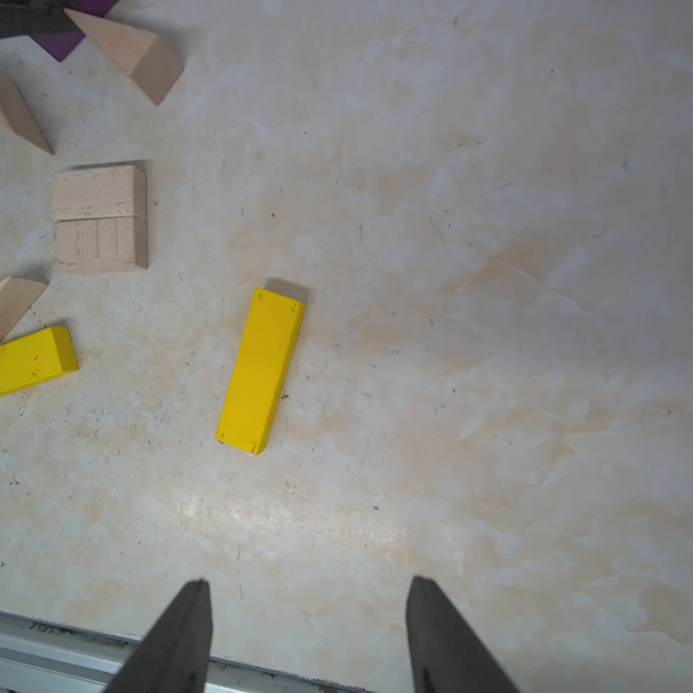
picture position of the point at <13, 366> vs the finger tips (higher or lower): higher
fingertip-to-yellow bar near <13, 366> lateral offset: 20.5 cm left
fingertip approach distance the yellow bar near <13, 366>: 16.9 cm
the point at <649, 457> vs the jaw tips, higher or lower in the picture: higher
